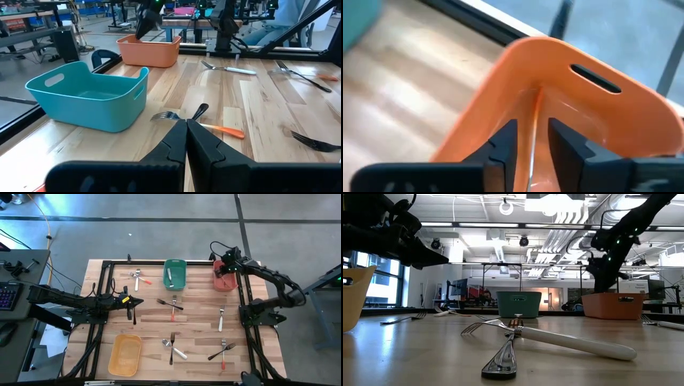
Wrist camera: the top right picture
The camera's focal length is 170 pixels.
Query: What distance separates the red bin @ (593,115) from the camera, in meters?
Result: approximately 0.196 meters
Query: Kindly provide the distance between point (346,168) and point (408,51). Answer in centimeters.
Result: approximately 14.7 centimeters
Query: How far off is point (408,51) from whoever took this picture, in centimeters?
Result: approximately 22.0 centimeters
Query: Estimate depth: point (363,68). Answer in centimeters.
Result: approximately 21.3 centimeters
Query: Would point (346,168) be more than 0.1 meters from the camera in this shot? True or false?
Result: true
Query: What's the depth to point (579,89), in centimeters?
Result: approximately 17.5 centimeters
